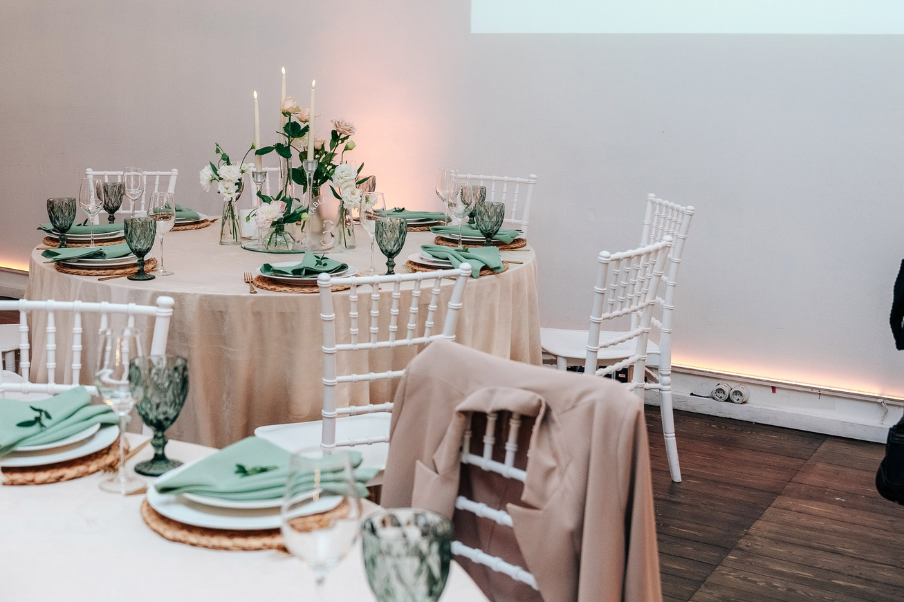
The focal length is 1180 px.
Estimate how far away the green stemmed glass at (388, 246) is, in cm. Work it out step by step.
Edge pixels: (390, 212), (390, 274)
Physical size ≈ 17.2 cm
Size in pixels = 274 - 212 = 62 px
Depth = focal length × physical size / size in pixels = 1180 × 17.2 / 62 = 327.4 cm
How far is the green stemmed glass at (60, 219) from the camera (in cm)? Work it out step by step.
Edge pixels: (61, 197), (63, 247)
Physical size ≈ 15.9 cm
Size in pixels = √((63 - 61)² + (247 - 197)²) = 50 px
Depth = focal length × physical size / size in pixels = 1180 × 15.9 / 50 = 375.2 cm
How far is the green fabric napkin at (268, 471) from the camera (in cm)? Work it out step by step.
Edge pixels: (159, 478), (369, 478)
Physical size ≈ 30.9 cm
Size in pixels = 369 - 159 = 210 px
Depth = focal length × physical size / size in pixels = 1180 × 30.9 / 210 = 173.6 cm
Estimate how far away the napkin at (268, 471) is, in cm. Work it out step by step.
Edge pixels: (160, 477), (370, 477)
Physical size ≈ 30.8 cm
Size in pixels = 370 - 160 = 210 px
Depth = focal length × physical size / size in pixels = 1180 × 30.8 / 210 = 173.1 cm
